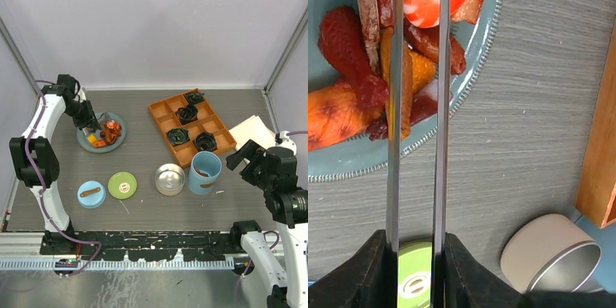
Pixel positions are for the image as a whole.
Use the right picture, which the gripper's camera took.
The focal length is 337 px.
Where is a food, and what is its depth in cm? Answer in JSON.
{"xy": [357, 87], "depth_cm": 17.6}
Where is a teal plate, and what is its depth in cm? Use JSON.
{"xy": [315, 168], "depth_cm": 23.1}
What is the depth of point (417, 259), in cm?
35.3
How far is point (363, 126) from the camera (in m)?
0.22
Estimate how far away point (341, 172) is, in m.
0.24
